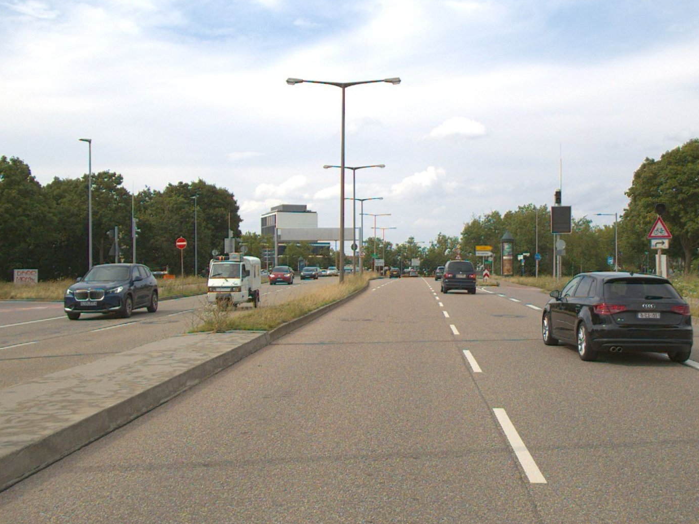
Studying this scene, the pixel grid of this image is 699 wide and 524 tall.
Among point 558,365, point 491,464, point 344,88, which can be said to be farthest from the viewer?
point 344,88

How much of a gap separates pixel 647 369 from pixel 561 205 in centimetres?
4145

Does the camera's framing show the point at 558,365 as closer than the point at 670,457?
No

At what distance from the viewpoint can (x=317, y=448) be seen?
686 cm

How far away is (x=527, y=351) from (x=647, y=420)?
6284 mm

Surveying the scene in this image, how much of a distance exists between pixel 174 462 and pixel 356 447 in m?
1.50

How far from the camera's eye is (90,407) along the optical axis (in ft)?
24.5

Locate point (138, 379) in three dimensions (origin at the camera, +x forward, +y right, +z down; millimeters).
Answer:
(9176, -2313, 1226)

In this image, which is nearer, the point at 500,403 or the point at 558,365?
the point at 500,403

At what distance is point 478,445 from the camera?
22.8 ft

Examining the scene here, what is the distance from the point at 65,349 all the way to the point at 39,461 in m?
9.73

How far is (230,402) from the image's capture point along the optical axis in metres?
9.01

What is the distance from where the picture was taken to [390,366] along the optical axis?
12.2m

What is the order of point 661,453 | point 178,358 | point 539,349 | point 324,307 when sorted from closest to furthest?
point 661,453
point 178,358
point 539,349
point 324,307

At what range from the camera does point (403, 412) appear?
28.3ft

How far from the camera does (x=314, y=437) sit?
23.6 ft

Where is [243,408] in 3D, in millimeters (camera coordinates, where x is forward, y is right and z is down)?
(8644, -1096, 1452)

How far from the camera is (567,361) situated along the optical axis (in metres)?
12.9

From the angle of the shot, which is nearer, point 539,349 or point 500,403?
point 500,403

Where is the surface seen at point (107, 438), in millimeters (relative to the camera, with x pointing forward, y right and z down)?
(7076, -2044, 1424)

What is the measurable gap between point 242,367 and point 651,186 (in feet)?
210

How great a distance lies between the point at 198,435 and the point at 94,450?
39.7 inches

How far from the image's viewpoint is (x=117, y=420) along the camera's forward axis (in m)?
7.49
